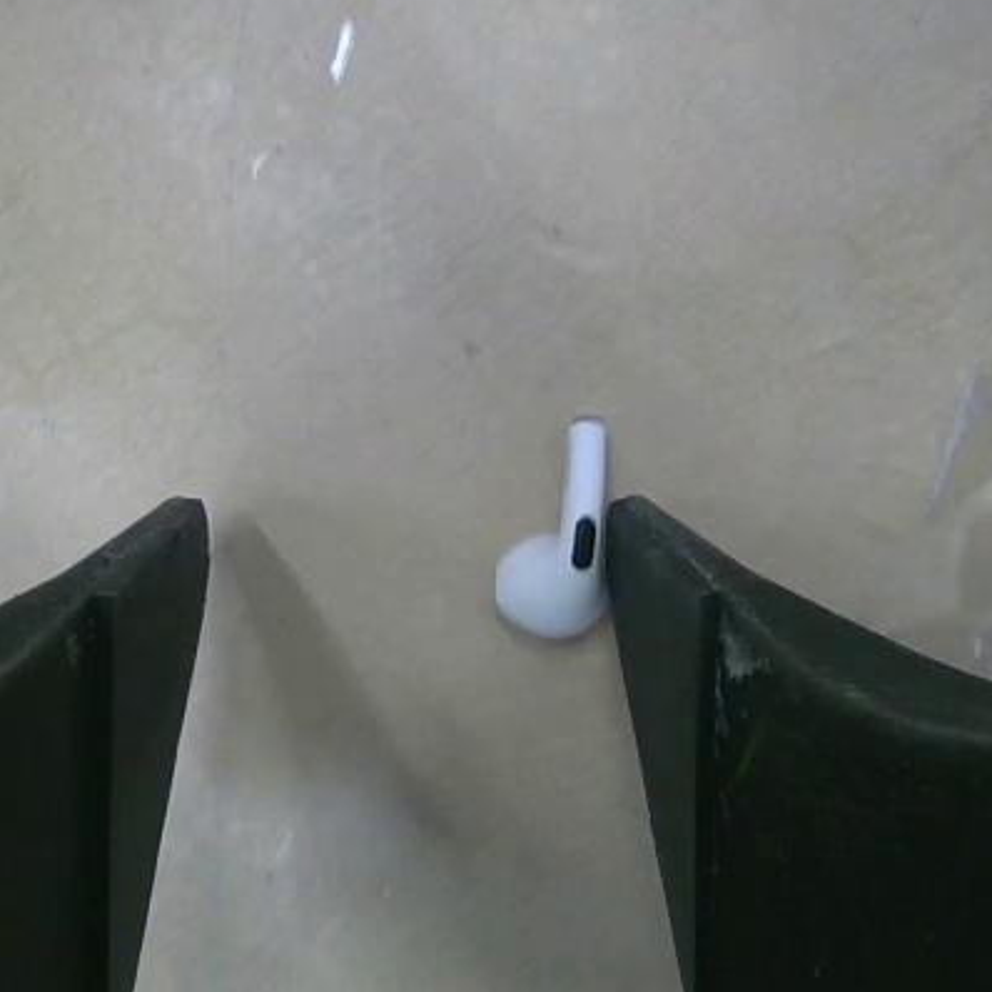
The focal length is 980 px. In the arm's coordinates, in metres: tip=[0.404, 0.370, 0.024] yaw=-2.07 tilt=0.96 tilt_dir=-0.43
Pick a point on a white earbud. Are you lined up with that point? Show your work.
White earbud: pixel (549, 574)
Spot straight below the gripper: (410, 513)
Offset right in the picture ≈ 0.022 m
Offset up in the picture ≈ -0.010 m
Picture right, in the arm's axes = (cos(yaw), sin(yaw)) = (cos(-2.07), sin(-2.07)) = (-0.479, -0.878)
Picture up, in the arm's axes = (-sin(yaw), cos(yaw)) = (0.878, -0.479)
Move = offset right × picture right + offset up × picture up = 0.022 × (-0.479, -0.878) + (-0.010) × (0.878, -0.479) = (-0.019, -0.015) m
New position = tip + move = (0.404, 0.370) + (-0.019, -0.015) = (0.385, 0.355) m
Distance to move = √((-0.019)² + (-0.015)²) = 0.024 m
Lined up (within 0.02 m)? 0.024 ≥ 0.02, so no
